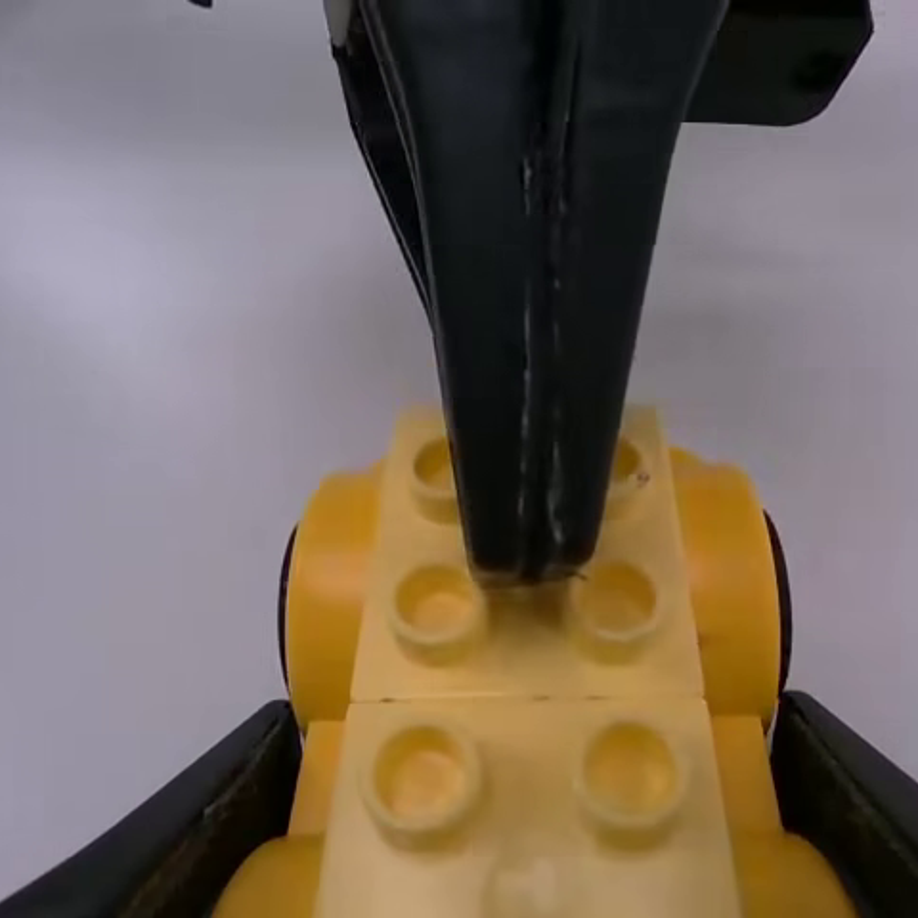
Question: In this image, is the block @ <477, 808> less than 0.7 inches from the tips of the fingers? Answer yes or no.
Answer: No.

